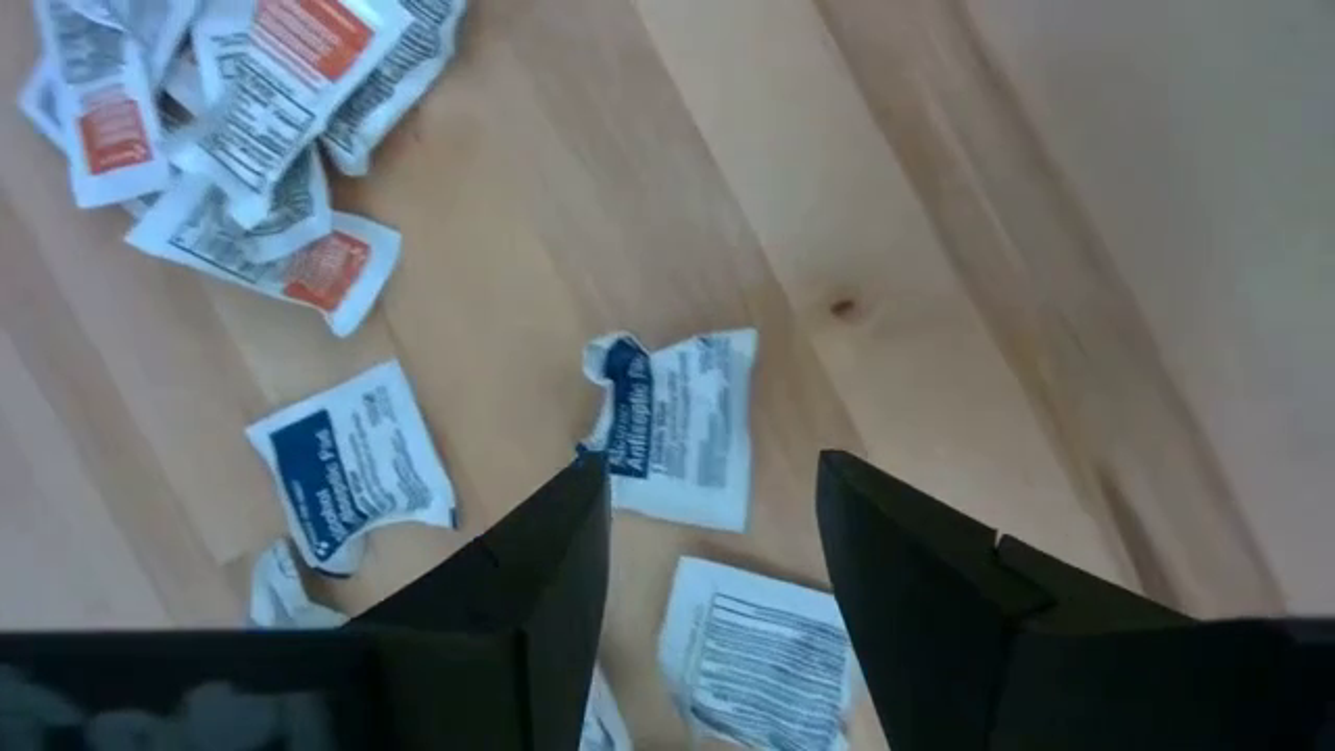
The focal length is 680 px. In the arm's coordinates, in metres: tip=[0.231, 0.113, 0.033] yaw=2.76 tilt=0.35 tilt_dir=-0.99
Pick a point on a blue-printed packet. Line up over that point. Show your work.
Blue-printed packet: at (678, 430)
Spot straight below the gripper: (767, 423)
Error right in the image: about -0.019 m
Error up in the image: about -0.002 m
Image right, in the arm's axes = (cos(yaw), sin(yaw)) = (cos(2.76), sin(2.76)) = (-0.928, 0.372)
Image up, in the arm's axes = (-sin(yaw), cos(yaw)) = (-0.372, -0.928)
Move = error right * image right + error up * image up = -0.019 * (-0.928, 0.372) + (-0.002) * (-0.372, -0.928) = (0.018, -0.005) m
New position = tip + move = (0.231, 0.113) + (0.018, -0.005) = (0.249, 0.108) m
Length of the move = sqrt(0.018^2 + (-0.005)^2) = 0.019 m
Lined up to begin with (within 0.02 m)? 0.019 < 0.02, so yes
